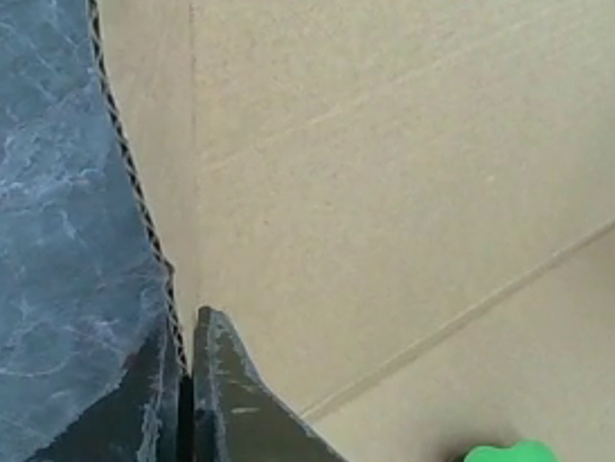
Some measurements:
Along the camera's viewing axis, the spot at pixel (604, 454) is 0.353 metres out.
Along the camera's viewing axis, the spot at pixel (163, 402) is 0.101 metres out.
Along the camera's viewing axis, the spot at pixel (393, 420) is 0.327 metres out.
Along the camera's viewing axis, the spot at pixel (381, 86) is 0.189 metres out.
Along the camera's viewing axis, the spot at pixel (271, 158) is 0.179 metres out.
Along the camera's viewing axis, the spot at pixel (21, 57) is 0.340 metres out.
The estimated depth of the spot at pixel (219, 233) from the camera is 0.181 metres.
